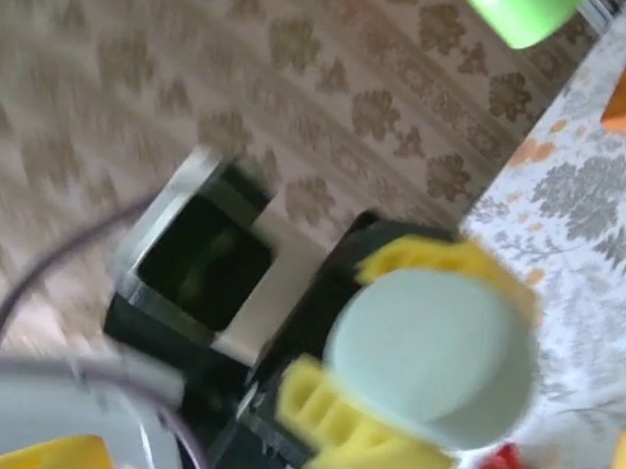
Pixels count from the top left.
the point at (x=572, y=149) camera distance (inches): 25.0
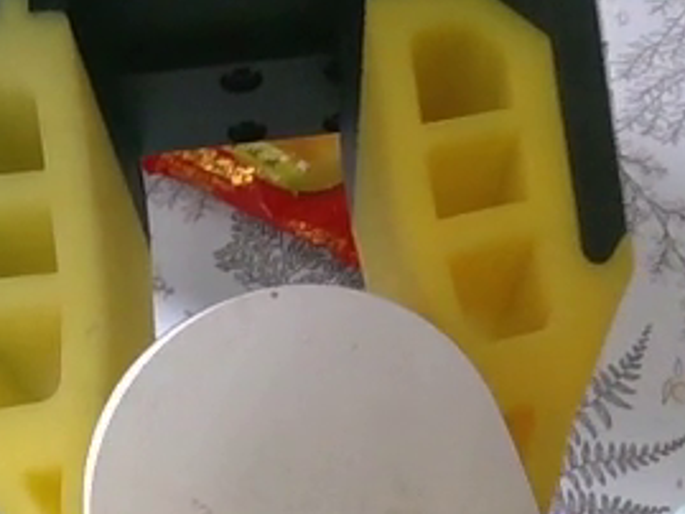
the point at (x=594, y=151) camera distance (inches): 4.3
